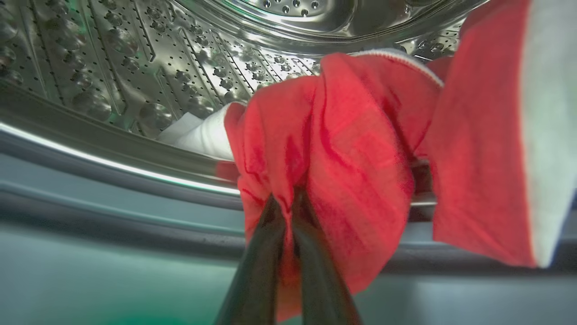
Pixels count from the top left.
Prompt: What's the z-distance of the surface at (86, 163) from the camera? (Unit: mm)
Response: 101

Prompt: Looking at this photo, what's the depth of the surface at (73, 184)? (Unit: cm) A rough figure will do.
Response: 10

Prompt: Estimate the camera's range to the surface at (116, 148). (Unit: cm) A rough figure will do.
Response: 11

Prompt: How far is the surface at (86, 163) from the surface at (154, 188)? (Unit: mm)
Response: 32

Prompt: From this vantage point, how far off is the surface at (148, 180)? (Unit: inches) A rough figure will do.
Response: 4

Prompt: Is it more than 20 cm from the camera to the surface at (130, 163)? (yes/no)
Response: No

